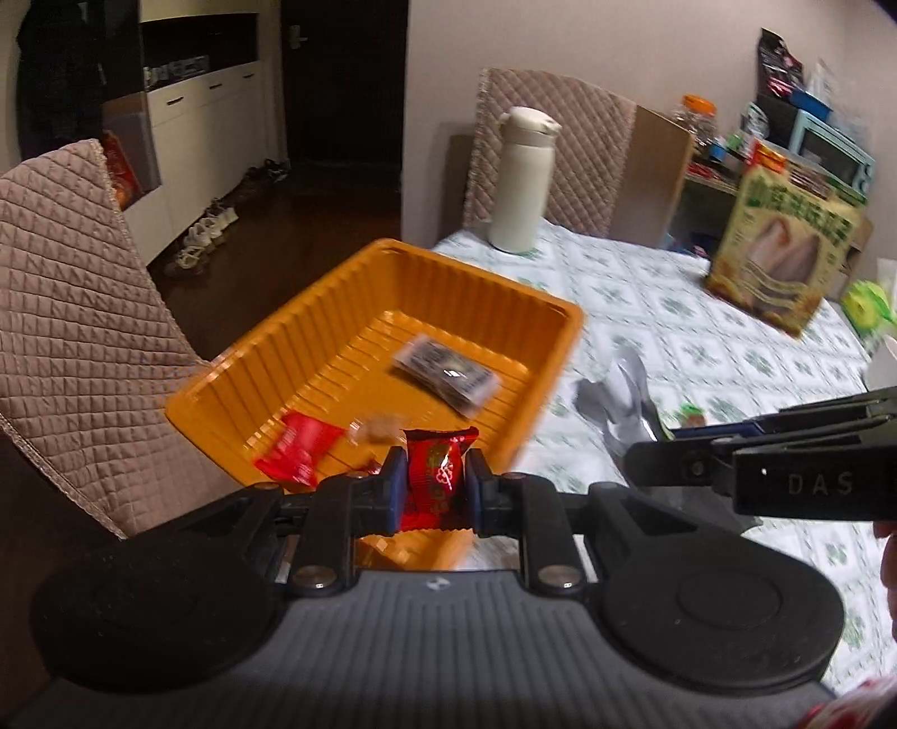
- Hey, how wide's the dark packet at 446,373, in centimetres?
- 4.0 centimetres
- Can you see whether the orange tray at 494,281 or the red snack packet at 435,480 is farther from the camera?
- The orange tray
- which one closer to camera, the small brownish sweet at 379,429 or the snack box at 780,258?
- The small brownish sweet
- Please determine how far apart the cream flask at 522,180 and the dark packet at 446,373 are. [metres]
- 0.275 metres
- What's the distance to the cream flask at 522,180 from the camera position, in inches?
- 18.3 inches
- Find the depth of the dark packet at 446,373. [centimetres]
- 33.5 centimetres
